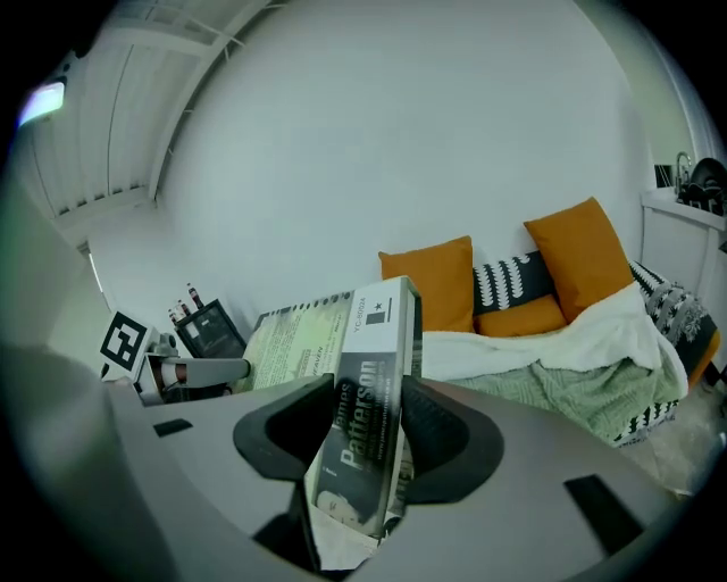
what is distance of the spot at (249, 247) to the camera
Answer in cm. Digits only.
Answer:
107.1
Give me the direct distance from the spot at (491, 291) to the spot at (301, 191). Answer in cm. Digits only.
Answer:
100.9
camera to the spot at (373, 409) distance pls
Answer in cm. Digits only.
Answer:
10.0
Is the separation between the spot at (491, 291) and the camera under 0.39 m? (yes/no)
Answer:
no
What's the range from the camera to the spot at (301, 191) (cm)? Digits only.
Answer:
77.9
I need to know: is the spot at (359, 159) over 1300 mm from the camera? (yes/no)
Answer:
no
